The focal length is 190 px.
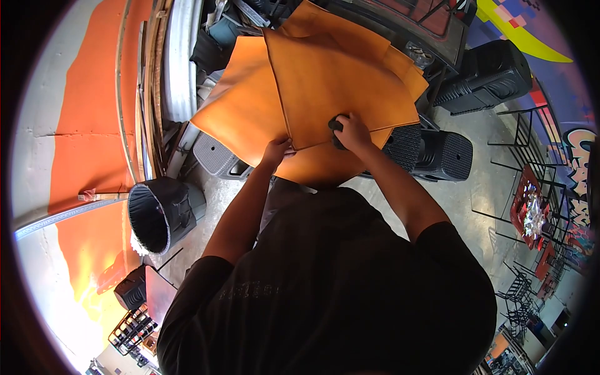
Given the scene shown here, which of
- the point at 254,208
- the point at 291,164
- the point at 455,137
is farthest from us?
the point at 455,137

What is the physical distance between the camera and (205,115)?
648 mm

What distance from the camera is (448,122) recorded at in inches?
53.94

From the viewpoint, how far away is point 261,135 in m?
0.63

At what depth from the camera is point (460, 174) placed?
34.99 inches

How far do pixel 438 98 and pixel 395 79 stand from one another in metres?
1.07

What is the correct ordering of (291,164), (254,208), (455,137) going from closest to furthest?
(254,208) < (291,164) < (455,137)

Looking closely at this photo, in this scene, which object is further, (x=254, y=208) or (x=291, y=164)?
(x=291, y=164)

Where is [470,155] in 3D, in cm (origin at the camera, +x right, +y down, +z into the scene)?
(102.2, -19.2, 87.7)

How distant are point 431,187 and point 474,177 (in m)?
0.63

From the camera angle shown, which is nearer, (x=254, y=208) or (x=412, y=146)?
(x=254, y=208)

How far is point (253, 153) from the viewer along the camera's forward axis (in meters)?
0.65

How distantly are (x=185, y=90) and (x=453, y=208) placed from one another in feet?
8.45

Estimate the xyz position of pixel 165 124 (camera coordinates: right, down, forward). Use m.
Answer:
(-1.443, -0.621, 1.489)

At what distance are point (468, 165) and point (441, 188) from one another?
0.58m

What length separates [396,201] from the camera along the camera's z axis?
43.3cm

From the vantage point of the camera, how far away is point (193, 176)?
1622 millimetres

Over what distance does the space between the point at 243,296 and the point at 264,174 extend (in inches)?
15.07

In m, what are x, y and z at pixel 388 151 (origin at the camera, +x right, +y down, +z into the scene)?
(0.316, -0.135, 0.701)

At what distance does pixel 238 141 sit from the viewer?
64.9cm

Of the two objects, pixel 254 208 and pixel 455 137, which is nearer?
pixel 254 208

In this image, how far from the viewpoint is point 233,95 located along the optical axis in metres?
0.61

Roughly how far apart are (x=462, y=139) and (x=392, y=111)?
69.1cm
